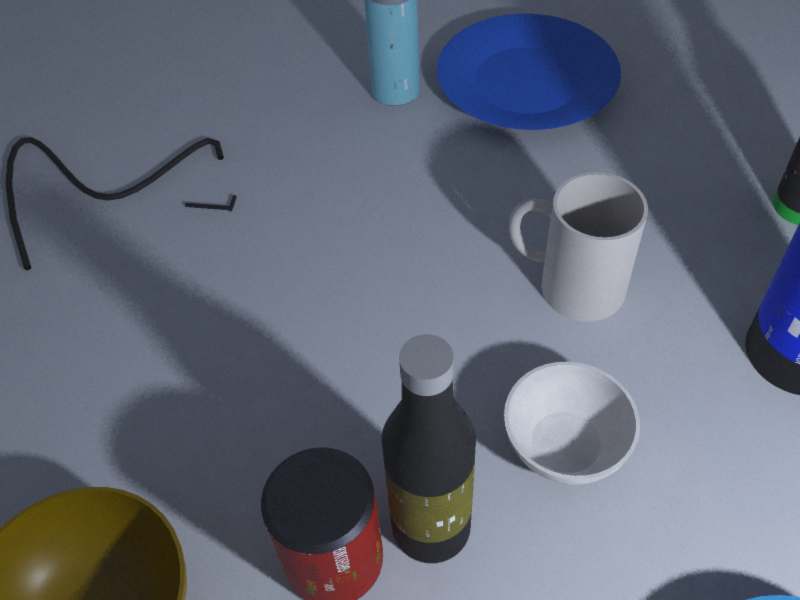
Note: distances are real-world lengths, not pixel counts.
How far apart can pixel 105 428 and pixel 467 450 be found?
342 mm

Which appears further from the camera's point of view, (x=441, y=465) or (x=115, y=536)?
(x=115, y=536)

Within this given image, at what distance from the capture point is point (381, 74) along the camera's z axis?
92.4 cm

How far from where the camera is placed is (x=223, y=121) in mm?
955

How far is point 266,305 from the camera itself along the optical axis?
79.9 centimetres

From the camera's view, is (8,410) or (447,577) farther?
(8,410)

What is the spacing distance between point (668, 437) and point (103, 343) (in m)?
0.491

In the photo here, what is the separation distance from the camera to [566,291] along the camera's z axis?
29.60 inches

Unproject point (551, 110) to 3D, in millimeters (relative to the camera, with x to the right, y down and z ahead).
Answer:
(162, -203, 938)

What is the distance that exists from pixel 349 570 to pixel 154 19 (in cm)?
76.7

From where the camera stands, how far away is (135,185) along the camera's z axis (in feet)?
2.925

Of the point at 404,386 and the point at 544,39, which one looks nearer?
the point at 404,386

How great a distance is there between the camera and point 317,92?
97.8 cm

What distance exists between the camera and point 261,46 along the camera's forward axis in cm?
103.3

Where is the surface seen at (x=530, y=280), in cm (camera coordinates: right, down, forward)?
(12.0, -1.8, 80.5)

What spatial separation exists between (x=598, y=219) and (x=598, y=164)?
0.139m

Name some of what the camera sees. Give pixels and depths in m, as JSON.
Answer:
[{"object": "can", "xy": [324, 524], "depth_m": 0.553}, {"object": "hex key", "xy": [213, 206], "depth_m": 0.872}]

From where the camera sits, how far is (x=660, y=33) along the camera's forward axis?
1.018 meters
